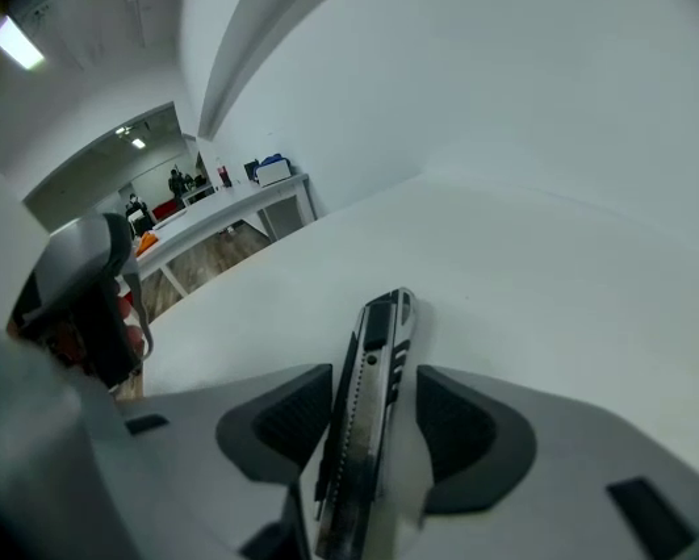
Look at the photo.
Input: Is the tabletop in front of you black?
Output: No, it's white.
Input: what is distance of the slim silver-and-black metal utility knife near (363,447) to the camera
Give it in millimetres.
Output: 85 mm.
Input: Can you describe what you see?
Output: A silver-and-black utility knife lies on a white table between my gripper's fingers, with another table and a room in the background.
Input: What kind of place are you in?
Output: You're in an indoor room with white walls, tables and a wood-look floor.
Input: What distance separates point (188,284) from the camera? Give it in millimetres.
Output: 2100 mm.
Input: Report the depth value at point (405,325). Give it in millimetres.
Output: 124 mm.
Input: Of point (342,422) and point (266,285), which is a longer way from the camera?
Output: Point (266,285).
